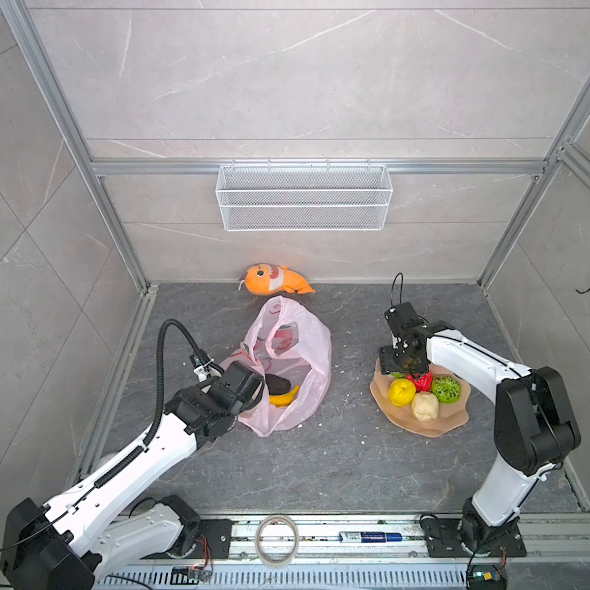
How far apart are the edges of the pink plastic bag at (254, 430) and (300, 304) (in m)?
0.306
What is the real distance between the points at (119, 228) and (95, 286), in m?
0.195
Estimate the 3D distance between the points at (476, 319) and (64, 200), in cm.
120.2
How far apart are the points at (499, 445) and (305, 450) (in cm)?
46.5
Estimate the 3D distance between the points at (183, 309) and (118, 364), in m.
0.250
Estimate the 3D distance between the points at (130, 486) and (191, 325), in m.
0.708
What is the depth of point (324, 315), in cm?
114.2
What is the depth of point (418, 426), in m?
0.889
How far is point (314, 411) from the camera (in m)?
0.865
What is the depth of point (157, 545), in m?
0.597
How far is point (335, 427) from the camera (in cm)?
91.0
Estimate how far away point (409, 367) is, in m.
0.818
